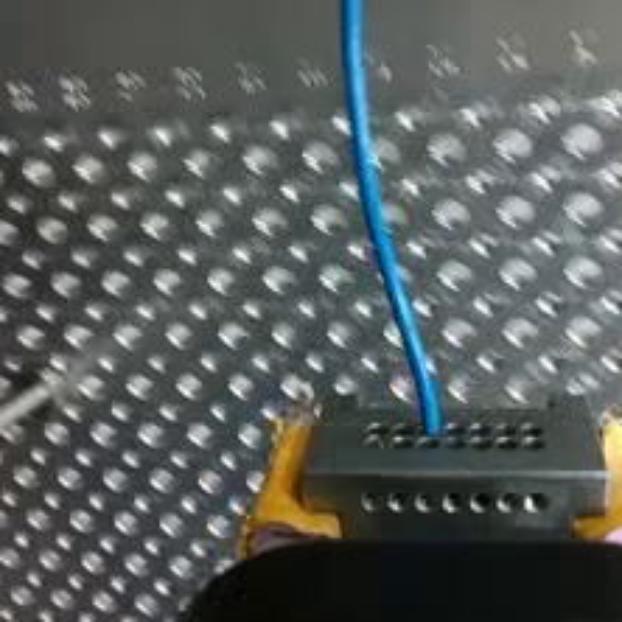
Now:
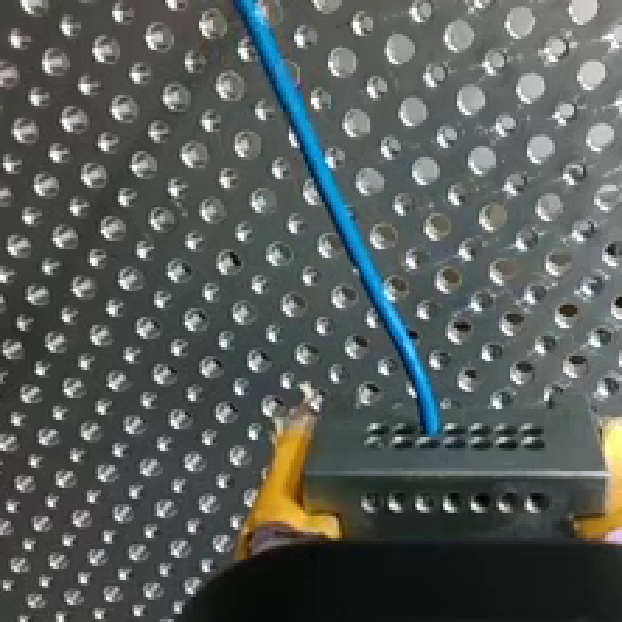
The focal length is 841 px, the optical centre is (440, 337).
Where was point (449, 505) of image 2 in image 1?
moved
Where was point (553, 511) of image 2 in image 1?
moved
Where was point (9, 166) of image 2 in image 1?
out of view
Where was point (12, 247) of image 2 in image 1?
out of view
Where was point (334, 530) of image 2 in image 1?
moved
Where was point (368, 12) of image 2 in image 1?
[62, 495]
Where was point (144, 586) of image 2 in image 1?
out of view
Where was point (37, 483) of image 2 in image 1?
out of view
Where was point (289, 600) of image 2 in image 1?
on the gripper
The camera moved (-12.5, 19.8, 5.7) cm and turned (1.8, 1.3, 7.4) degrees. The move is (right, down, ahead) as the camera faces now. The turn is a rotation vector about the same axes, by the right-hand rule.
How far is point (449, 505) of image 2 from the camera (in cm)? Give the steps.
In image 1: it moved, so can't triangulate
Depth by eye: about 11.6 cm
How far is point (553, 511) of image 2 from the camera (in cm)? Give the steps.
In image 1: it moved, so can't triangulate
Depth by eye: about 11.5 cm
